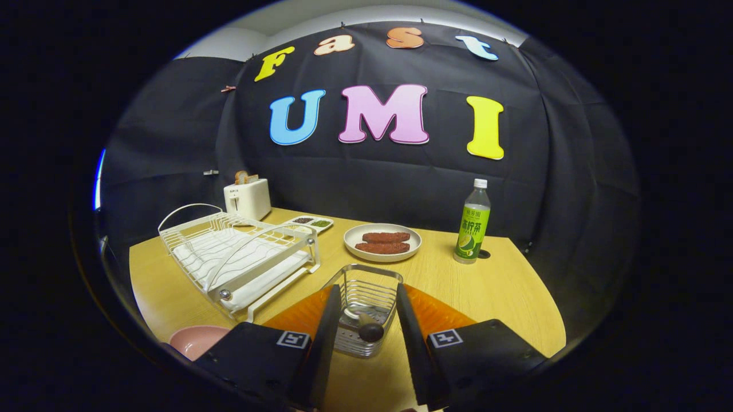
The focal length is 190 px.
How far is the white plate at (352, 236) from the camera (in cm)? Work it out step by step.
Physical span ≈ 18.8 cm
Edge pixels: (345, 242), (421, 242)
Apparent span = 421 - 345 = 76 px
Depth = focal length · physical span / apparent span = 190 · 18.8 / 76 = 47.0 cm
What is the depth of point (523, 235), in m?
0.609
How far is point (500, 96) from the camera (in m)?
0.468
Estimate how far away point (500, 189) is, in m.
0.581
